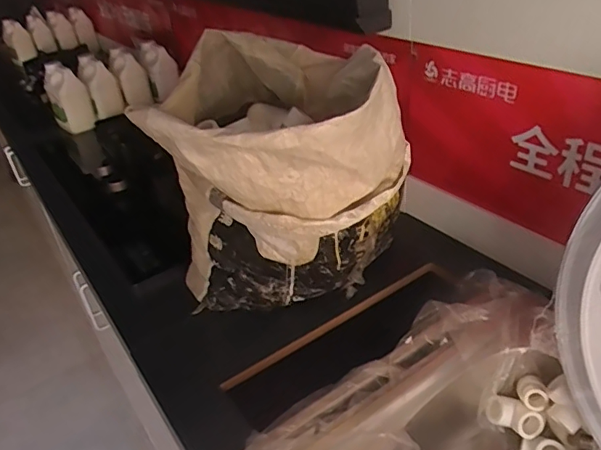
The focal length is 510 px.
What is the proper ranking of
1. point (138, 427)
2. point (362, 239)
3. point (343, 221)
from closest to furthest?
point (343, 221)
point (362, 239)
point (138, 427)

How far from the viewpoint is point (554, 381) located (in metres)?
0.607

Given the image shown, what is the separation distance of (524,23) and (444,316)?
42.4 cm

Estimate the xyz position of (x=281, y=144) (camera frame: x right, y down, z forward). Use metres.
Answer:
(-0.017, -0.074, 0.464)

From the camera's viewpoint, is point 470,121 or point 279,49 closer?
point 279,49

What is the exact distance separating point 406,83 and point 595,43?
0.833ft

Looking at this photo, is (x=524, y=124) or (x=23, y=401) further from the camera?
(x=23, y=401)

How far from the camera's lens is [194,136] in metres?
0.481

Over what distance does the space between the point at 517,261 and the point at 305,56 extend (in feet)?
1.440

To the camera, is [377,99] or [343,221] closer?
[377,99]

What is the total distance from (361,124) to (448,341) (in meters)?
0.312

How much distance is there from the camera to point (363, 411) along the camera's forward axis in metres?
0.560

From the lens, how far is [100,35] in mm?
1820

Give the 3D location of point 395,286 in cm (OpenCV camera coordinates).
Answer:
(14.1, 9.1, 75.4)

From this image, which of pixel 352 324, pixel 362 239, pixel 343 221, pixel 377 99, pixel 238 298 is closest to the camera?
pixel 377 99

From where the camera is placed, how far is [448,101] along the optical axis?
731 millimetres

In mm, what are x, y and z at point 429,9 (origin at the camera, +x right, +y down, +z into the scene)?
(181, -304, 718)

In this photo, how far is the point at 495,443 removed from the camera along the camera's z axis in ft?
2.112

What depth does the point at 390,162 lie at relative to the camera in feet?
1.789

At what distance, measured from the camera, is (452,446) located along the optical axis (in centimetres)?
62.3

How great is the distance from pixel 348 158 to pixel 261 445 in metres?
0.301

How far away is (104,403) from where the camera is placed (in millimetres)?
1718

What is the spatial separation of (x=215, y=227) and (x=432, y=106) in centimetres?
37.0
